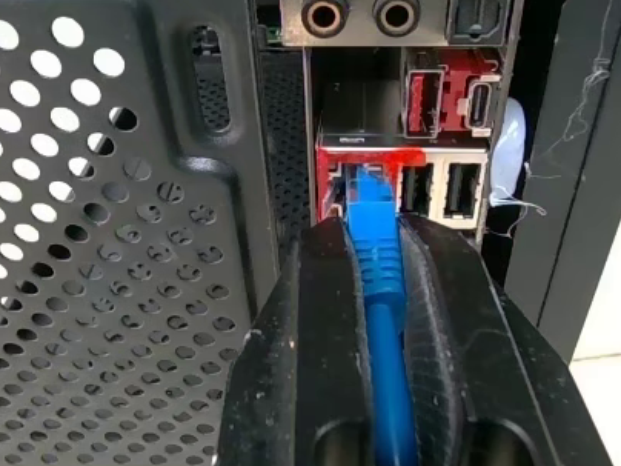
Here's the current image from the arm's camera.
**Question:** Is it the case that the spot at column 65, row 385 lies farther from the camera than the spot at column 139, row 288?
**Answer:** Yes.

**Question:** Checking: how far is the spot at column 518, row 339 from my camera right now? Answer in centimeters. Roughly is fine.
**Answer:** Around 7 cm.

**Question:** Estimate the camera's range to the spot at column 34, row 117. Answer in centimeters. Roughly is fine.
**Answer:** Around 11 cm.

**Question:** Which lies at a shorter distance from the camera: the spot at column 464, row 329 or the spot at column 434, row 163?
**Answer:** The spot at column 464, row 329.

